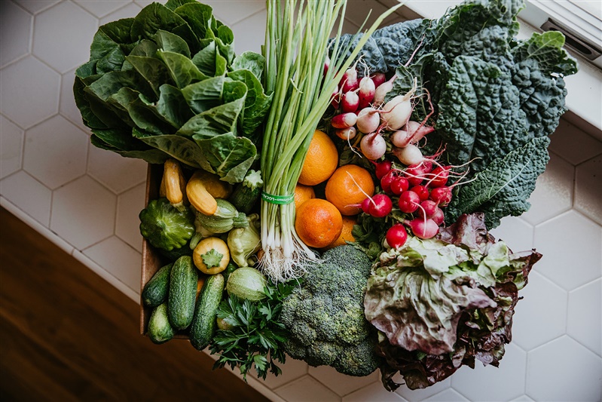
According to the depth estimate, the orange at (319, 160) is 0.88 metres from the camera.
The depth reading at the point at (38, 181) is 1.08 metres.
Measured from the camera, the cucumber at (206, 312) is 0.86 metres away.
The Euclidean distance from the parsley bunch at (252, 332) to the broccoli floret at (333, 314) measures 0.12 metres.
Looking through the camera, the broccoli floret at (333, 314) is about 0.84 metres away.
